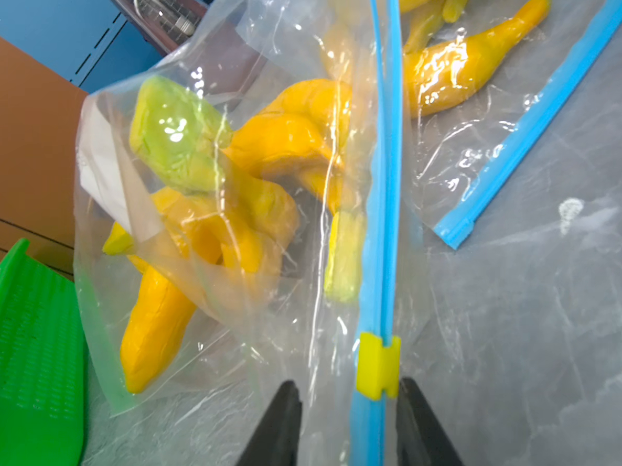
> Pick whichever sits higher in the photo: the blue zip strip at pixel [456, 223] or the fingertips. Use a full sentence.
In the photo, the blue zip strip at pixel [456, 223] appears higher than the fingertips.
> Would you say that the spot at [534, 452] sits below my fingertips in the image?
Yes.
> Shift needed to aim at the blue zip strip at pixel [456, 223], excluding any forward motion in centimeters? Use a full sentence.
Move 4.7 cm right and 0.8 cm up to align with the blue zip strip at pixel [456, 223].
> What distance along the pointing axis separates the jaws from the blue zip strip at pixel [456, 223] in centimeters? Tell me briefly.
I'd say 7.3 cm.
